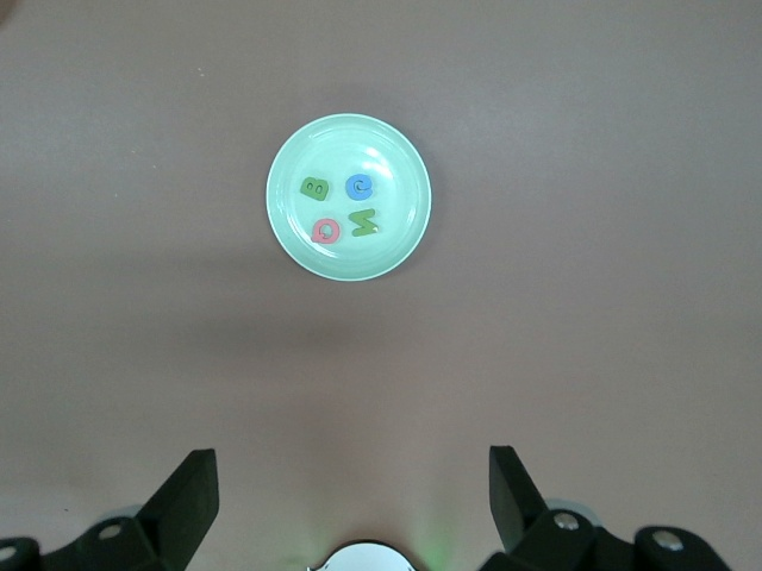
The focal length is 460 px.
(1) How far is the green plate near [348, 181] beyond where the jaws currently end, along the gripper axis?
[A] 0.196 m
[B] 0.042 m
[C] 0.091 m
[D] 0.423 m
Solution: D
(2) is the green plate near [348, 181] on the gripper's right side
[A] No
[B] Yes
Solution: A
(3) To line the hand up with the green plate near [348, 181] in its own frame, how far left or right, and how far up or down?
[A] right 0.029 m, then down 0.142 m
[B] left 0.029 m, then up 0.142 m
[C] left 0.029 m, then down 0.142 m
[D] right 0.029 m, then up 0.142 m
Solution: B
